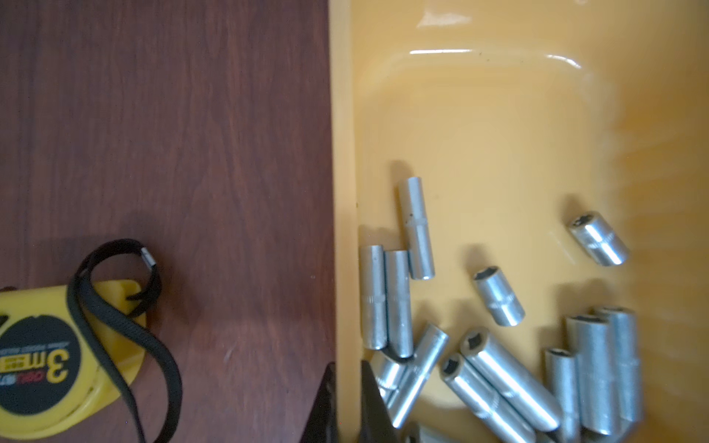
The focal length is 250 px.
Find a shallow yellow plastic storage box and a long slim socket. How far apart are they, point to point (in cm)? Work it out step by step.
Shallow yellow plastic storage box: pixel (540, 105), depth ≈ 14.0 cm
Long slim socket: pixel (412, 205), depth ≈ 12.8 cm
Gap in the image plane ≈ 9.2 cm
Depth gap = 14.0 - 12.8 = 1.2 cm
Distance = sqrt(gap in the image plane^2 + depth gap^2) = sqrt(9.2^2 + 1.2^2) = 9.3 cm
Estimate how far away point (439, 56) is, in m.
0.14
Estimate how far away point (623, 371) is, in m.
0.12
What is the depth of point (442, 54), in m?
0.14
